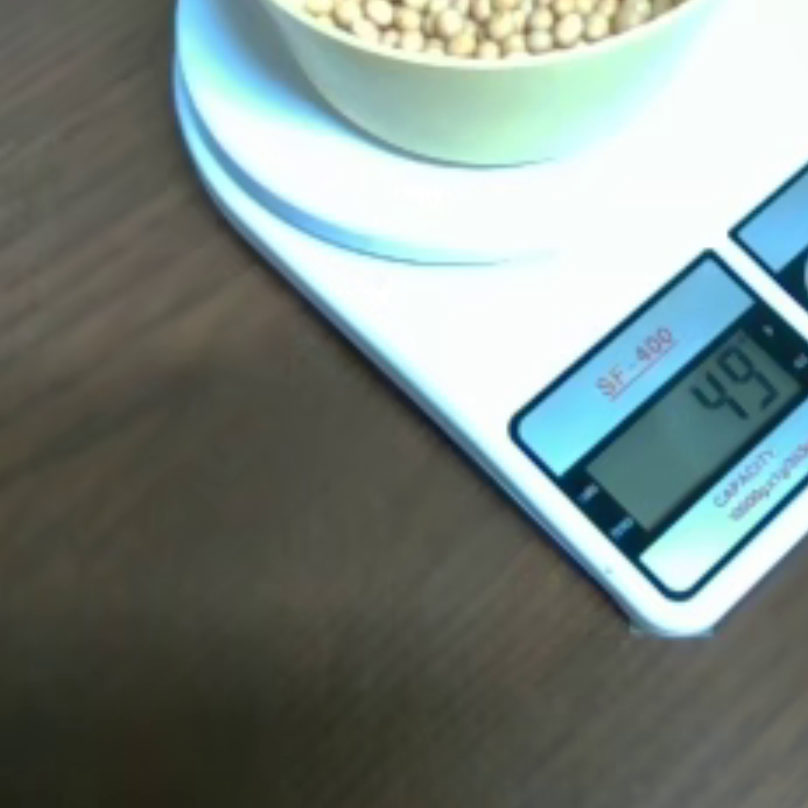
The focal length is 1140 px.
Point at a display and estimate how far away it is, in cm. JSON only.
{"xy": [718, 407], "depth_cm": 25.3}
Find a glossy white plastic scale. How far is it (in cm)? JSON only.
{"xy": [477, 267], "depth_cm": 26.0}
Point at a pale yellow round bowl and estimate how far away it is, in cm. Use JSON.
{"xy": [515, 110], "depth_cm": 22.4}
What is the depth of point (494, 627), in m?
0.253
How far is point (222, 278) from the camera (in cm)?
28.7
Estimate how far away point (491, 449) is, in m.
0.246
